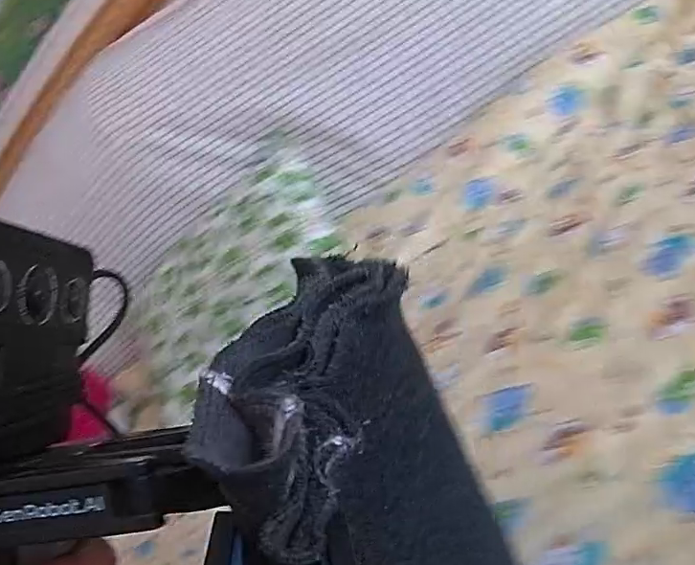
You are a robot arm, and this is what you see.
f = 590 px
point (217, 59) to point (579, 41) depth separation (inches): 4.3
point (75, 16) to point (168, 99) depth separation (inches): 5.5
point (99, 243) to point (62, 301) depth separation (inches): 21.6
lens-to-point (82, 268) distance (inches): 9.2
